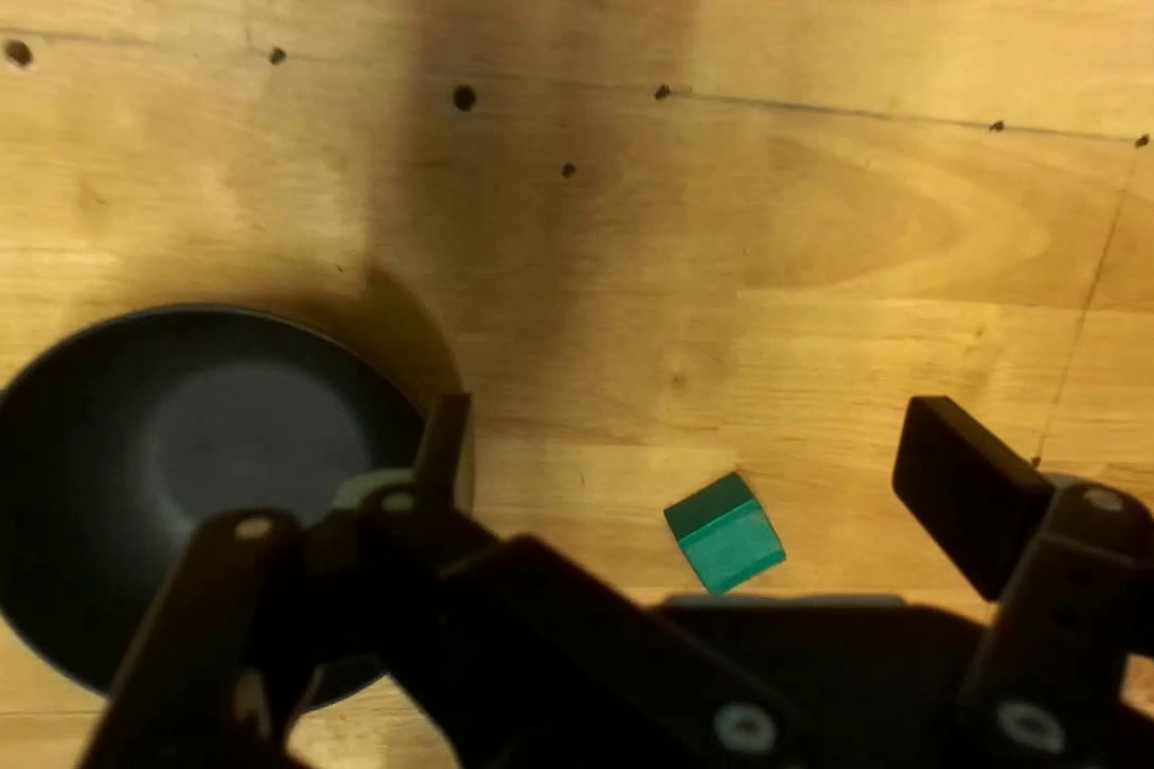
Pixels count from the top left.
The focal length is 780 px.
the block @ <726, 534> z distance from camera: 356 mm
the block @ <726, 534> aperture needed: 42 mm
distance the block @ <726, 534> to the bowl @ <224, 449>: 222 mm
